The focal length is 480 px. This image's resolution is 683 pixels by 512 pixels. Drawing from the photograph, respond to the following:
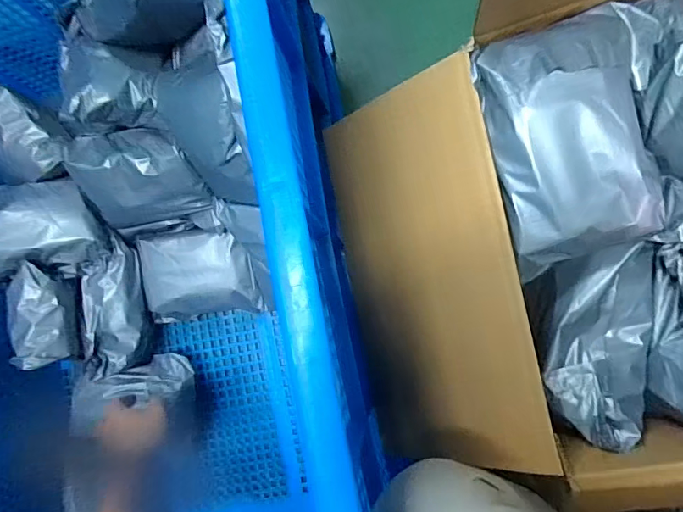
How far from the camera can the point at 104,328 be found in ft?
2.166

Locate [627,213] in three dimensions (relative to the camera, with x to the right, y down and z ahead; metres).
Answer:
(0.209, -0.031, 0.351)

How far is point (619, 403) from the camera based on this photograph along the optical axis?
0.384 m

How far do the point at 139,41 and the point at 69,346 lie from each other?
1.319 feet

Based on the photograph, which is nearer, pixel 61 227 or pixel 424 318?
pixel 424 318

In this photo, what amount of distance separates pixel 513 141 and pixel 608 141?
65mm

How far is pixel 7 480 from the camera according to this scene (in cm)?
61.3

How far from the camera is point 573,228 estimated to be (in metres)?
0.361

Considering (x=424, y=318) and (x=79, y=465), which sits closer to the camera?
(x=424, y=318)

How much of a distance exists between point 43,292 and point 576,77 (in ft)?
2.116

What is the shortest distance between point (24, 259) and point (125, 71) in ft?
0.903

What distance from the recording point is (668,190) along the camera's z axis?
14.51 inches

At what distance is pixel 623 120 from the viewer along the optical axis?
1.122 feet

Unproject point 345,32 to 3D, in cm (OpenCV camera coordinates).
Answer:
(0.6, -36.1, 77.6)

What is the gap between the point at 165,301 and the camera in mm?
692

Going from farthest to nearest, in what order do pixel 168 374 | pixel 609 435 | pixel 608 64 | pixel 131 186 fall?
pixel 168 374
pixel 131 186
pixel 609 435
pixel 608 64

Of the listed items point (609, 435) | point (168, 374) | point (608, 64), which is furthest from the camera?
point (168, 374)

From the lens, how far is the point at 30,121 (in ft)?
2.013

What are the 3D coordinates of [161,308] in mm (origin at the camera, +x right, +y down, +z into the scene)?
(-262, 77, 699)

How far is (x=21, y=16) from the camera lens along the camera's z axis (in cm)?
59.9

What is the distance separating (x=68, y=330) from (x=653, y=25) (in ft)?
2.358

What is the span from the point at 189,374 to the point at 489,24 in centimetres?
58.8

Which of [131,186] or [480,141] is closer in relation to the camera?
[480,141]
